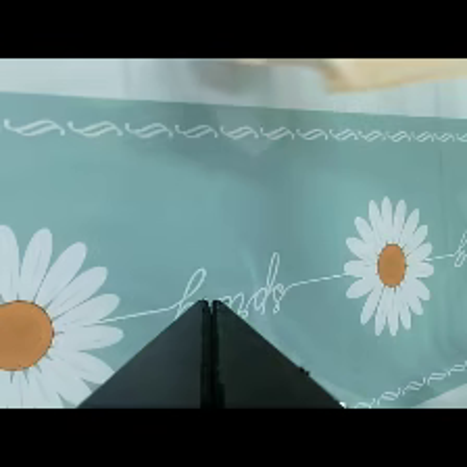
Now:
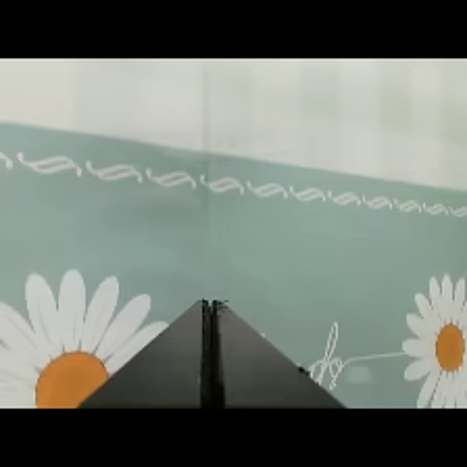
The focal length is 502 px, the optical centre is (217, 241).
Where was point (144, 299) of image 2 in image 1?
[80, 245]
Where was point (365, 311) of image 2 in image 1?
[305, 238]
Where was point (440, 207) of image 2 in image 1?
[378, 130]
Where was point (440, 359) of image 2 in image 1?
[382, 276]
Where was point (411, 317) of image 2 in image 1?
[351, 240]
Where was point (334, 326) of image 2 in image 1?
[275, 255]
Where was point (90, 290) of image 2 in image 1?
[23, 242]
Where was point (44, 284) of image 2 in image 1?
out of view
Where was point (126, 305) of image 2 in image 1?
[62, 253]
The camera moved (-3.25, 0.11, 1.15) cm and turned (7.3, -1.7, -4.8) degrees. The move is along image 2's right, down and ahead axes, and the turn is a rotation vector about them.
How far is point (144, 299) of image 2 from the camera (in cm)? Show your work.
Match in image 1: (80, 245)
Lens distortion: small
Corrected for the turn = (80, 245) rotated by (-7.3, 1.7, 4.8) degrees = (92, 298)
Disparity in x = 92 - 144 = -52 px
Pixels from centre = 92 - 217 = -125 px
Depth = (focal length * move right - pixels from centre * move ahead) / disparity = (502 * (-3.25) - (-125) * 1.15) / (-52) = (-1631.5 - (-143.75)) / (-52) = -1487.75 / (-52) = 28.6 cm
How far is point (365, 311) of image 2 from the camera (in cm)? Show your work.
Match in image 1: (305, 238)
Lens distortion: small
Corrected for the turn = (305, 238) rotated by (-7.3, 1.7, 4.8) degrees = (318, 311)
Disparity in x = 318 - 365 = -47 px
Pixels from centre = 318 - 217 = 101 px
Depth = (focal length * move right - pixels from centre * move ahead) / disparity = (502 * (-3.25) - 101 * 1.15) / (-47) = (-1631.5 - 116.15) / (-47) = -1747.65 / (-47) = 37.2 cm
